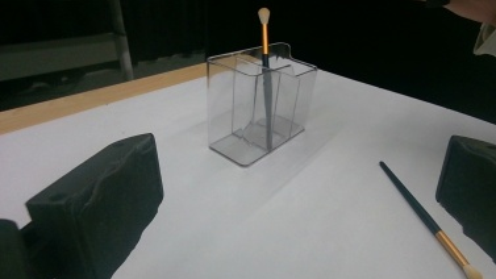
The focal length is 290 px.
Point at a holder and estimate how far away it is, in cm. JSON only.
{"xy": [258, 95], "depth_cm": 26.7}
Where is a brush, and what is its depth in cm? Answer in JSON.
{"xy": [472, 275], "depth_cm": 22.1}
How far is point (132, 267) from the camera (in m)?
0.199
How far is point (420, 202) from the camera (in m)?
0.295
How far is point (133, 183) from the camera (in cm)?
7.1
